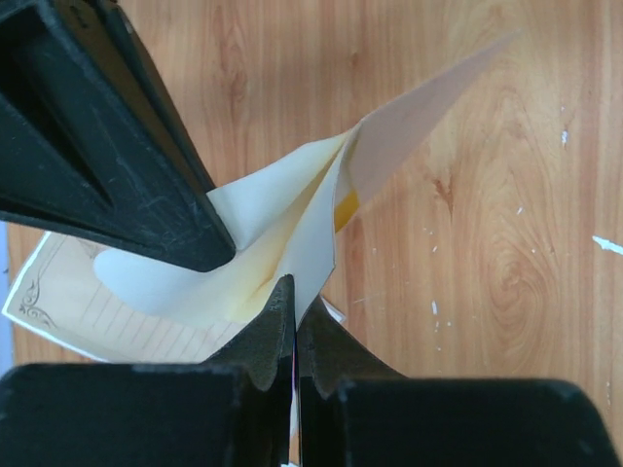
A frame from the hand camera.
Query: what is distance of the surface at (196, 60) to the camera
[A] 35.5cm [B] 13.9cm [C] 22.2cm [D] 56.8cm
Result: [A] 35.5cm
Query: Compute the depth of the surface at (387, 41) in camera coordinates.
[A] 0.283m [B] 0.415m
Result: [A] 0.283m
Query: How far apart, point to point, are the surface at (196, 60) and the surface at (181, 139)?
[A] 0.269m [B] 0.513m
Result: [A] 0.269m
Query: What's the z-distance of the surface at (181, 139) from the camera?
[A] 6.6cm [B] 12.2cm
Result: [B] 12.2cm
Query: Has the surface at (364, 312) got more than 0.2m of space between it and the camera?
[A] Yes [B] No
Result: [A] Yes
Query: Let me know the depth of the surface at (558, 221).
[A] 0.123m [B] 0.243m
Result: [B] 0.243m
